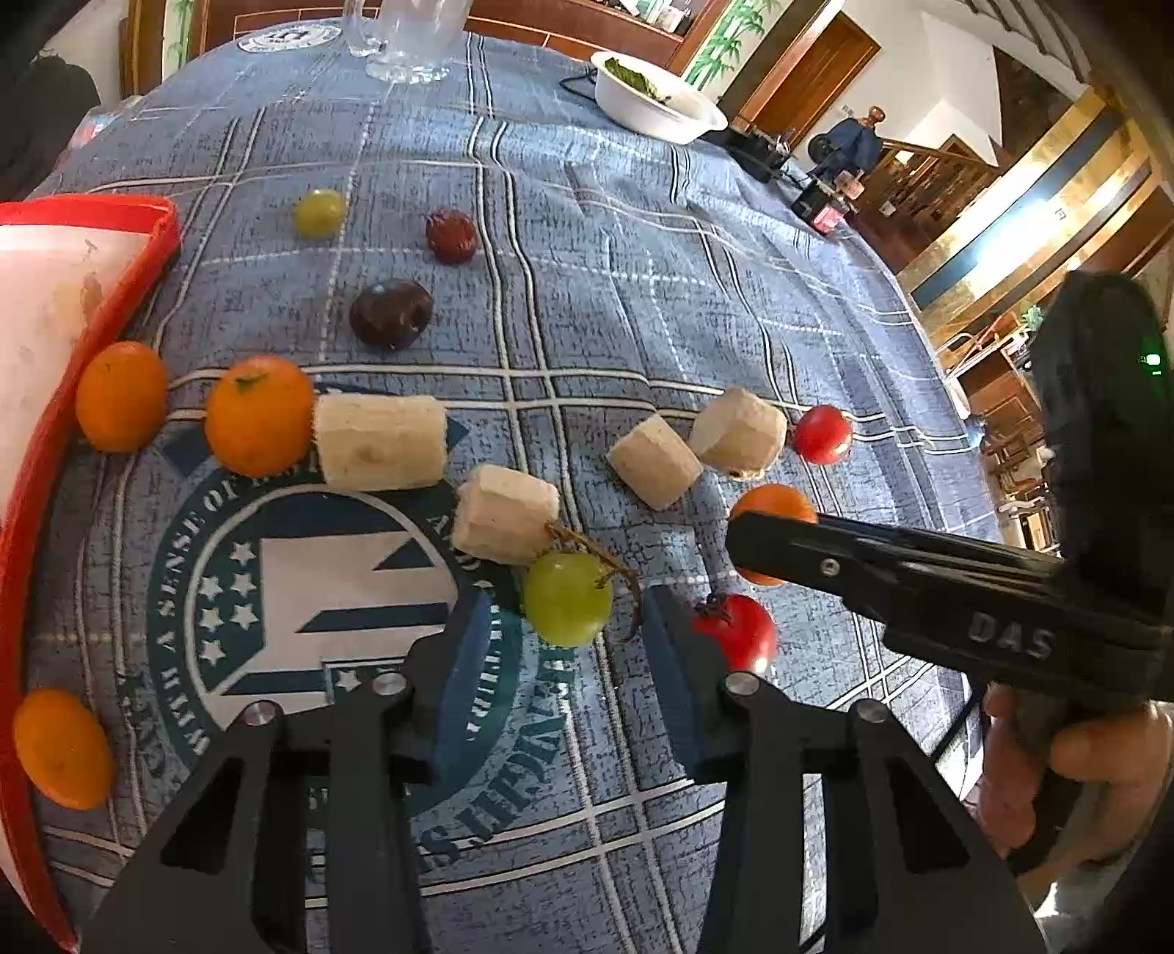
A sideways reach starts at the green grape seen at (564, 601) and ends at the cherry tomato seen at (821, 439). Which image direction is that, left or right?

Right

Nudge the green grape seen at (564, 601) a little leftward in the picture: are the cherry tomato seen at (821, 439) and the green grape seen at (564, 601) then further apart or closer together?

Further apart

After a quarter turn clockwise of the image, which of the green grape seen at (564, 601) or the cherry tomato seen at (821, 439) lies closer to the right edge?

The cherry tomato

